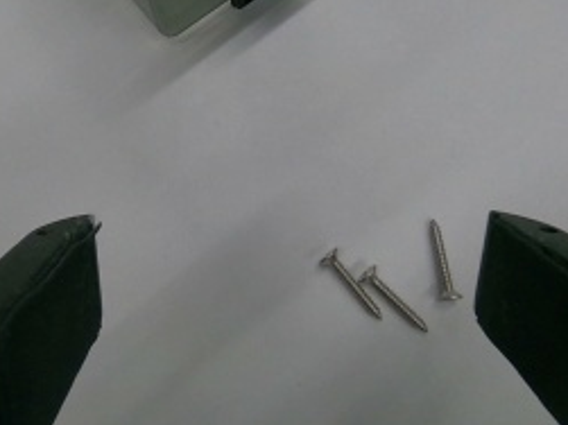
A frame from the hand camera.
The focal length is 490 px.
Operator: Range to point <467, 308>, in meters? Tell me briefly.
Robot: From the viewpoint of this photo, point <467, 308> is 0.198 m away.
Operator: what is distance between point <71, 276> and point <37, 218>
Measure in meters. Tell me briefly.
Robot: The actual distance between point <71, 276> and point <37, 218> is close to 0.175 m.
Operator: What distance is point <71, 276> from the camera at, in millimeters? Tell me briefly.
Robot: Point <71, 276> has a depth from the camera of 81 mm.
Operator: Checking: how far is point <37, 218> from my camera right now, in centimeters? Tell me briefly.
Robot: Point <37, 218> lies at roughly 23.2 cm from the camera.
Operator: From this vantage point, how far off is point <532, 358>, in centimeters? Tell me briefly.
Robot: Point <532, 358> is at a depth of 9.3 cm.
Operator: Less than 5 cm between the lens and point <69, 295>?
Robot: No
